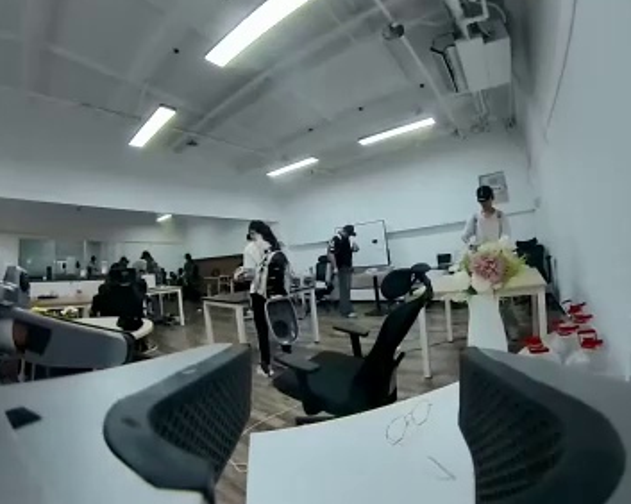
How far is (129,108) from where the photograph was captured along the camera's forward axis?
3.700 m

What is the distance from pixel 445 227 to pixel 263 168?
427.1 cm

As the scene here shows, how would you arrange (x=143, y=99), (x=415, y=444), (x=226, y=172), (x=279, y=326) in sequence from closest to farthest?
(x=415, y=444) < (x=279, y=326) < (x=143, y=99) < (x=226, y=172)

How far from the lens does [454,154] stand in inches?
179.40

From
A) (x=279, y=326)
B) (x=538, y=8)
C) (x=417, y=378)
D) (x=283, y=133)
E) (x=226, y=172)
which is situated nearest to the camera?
(x=538, y=8)

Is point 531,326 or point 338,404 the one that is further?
point 531,326

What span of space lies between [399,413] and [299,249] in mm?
6137

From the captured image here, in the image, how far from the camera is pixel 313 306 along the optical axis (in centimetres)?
373.4

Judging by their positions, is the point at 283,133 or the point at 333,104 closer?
the point at 333,104

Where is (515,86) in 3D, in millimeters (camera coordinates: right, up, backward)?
(2863, 2338, -2801)

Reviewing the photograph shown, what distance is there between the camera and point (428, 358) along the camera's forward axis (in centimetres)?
220.4

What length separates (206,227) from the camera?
584.1cm

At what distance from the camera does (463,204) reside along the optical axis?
453.2 cm

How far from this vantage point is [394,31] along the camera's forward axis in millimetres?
1757

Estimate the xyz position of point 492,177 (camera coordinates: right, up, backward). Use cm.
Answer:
(324.8, 131.0, -420.0)

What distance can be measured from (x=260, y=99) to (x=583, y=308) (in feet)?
14.961

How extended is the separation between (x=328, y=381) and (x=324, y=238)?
494.7 centimetres

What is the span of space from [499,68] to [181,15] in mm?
3668

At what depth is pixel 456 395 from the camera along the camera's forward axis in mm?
567

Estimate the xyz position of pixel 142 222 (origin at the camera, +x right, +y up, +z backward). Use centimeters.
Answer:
(-366.2, 53.2, -528.2)

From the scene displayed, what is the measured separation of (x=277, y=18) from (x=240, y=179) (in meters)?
4.636

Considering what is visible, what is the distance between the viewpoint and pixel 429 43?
238.7 cm

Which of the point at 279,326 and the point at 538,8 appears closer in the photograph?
the point at 538,8
